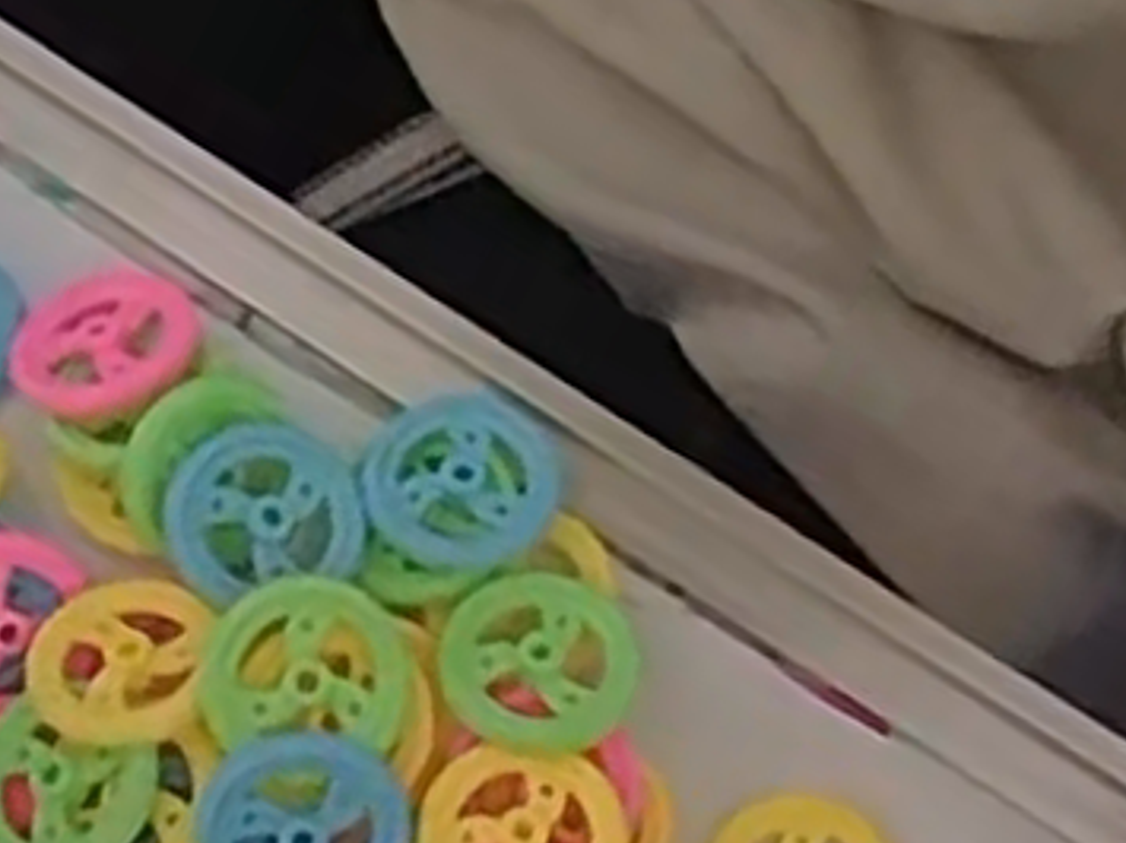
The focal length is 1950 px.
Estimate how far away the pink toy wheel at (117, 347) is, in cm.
30.9
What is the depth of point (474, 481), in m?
0.297
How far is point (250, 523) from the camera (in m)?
0.291
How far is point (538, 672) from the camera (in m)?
0.288
